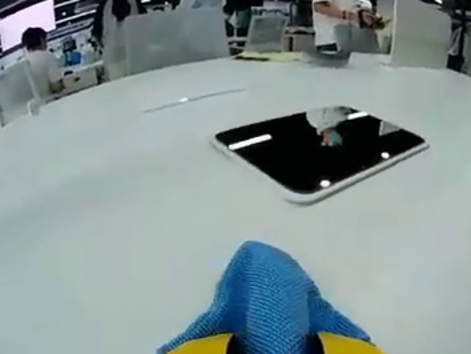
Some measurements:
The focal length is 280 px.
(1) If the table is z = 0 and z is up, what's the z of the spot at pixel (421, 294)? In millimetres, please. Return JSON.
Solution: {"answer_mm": 0}
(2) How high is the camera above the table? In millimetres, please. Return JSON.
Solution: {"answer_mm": 131}
